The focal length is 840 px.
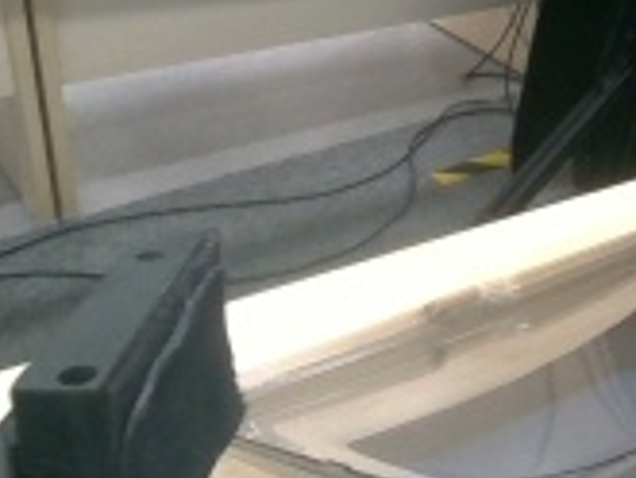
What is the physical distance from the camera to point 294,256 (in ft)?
4.718

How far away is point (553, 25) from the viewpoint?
128.7 centimetres

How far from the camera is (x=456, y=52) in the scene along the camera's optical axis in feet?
6.288

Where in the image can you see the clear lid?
(576, 352)

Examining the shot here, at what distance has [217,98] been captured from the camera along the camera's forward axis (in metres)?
1.844

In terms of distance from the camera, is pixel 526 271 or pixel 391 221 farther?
pixel 391 221

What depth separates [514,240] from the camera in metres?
0.332

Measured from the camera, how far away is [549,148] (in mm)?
1363

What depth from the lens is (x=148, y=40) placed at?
1.341 meters

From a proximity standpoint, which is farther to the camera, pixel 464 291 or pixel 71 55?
pixel 71 55

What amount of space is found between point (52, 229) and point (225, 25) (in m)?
0.449

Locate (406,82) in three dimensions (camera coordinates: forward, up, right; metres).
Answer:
(1.979, 0.371, 0.215)

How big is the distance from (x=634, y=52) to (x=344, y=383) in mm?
1256

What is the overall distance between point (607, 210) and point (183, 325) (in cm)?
30.1

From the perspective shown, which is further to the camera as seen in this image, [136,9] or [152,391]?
[136,9]

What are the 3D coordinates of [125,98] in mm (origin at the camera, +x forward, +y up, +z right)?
(1810, 297, -402)

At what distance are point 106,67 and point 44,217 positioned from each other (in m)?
0.284

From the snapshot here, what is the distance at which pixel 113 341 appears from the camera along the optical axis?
79 millimetres
